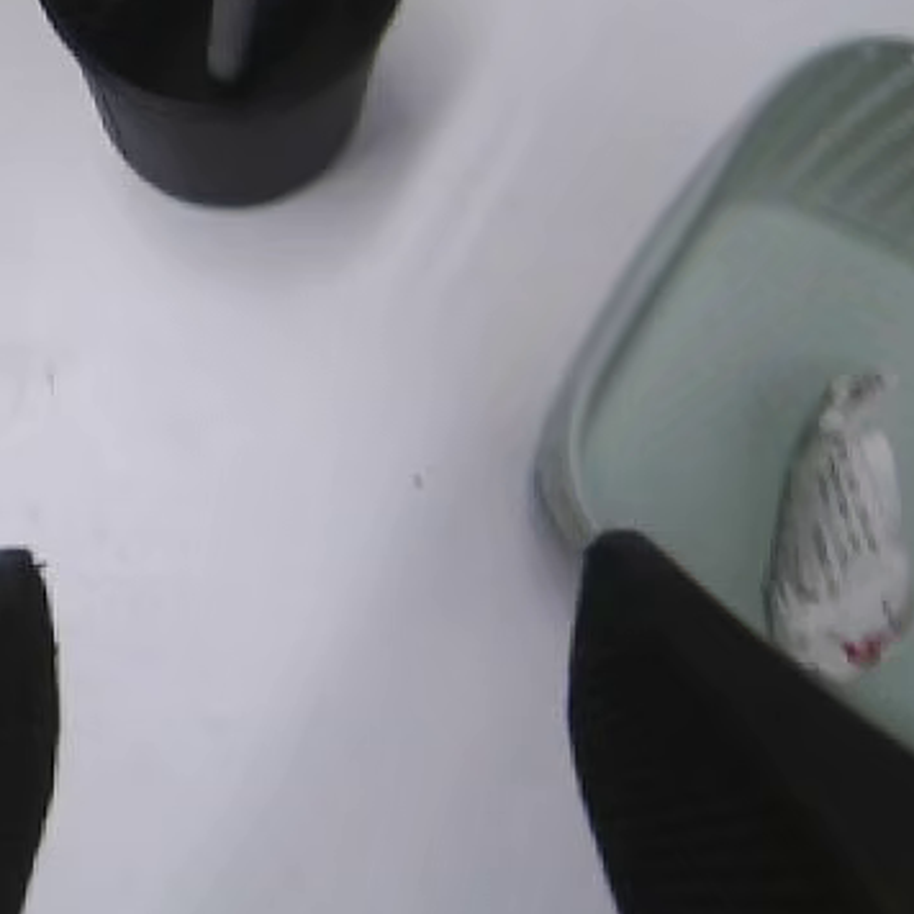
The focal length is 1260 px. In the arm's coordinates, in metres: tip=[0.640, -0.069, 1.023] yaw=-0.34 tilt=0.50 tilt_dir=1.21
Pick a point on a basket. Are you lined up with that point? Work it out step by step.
Basket: pixel (910, 216)
Where the gripper would land: (296, 520)
Offset right in the picture ≈ 0.171 m
Offset up in the picture ≈ 0.083 m
Picture right, in the arm's axes = (cos(yaw), sin(yaw)) = (cos(-0.34), sin(-0.34)) = (0.943, -0.333)
Picture up, in the arm's axes = (-sin(yaw), cos(yaw)) = (0.333, 0.943)
Move = offset right × picture right + offset up × picture up = 0.171 × (0.943, -0.333) + 0.083 × (0.333, 0.943) = (0.189, 0.021) m
Target = tip + move = (0.640, -0.069) + (0.189, 0.021) = (0.829, -0.048) m
Distance to move = √(0.189² + 0.021²) = 0.190 m
Lined up (within 0.02 m)? 0.190 ≥ 0.02, so no
